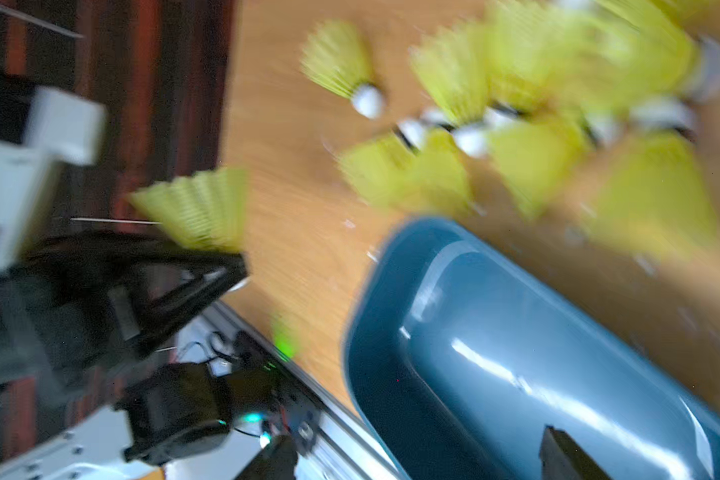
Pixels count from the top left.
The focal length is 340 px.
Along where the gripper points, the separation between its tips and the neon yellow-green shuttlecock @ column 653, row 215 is 10 centimeters.
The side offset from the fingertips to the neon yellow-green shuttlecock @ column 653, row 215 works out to 13 centimeters to the right.
